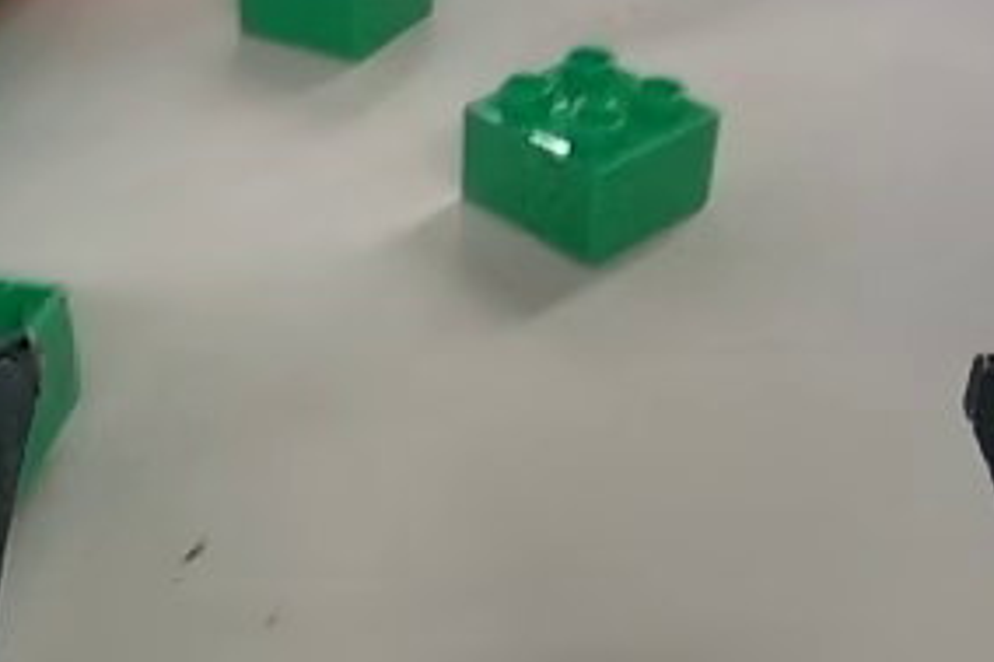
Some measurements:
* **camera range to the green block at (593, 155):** 23cm
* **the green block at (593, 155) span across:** 4cm
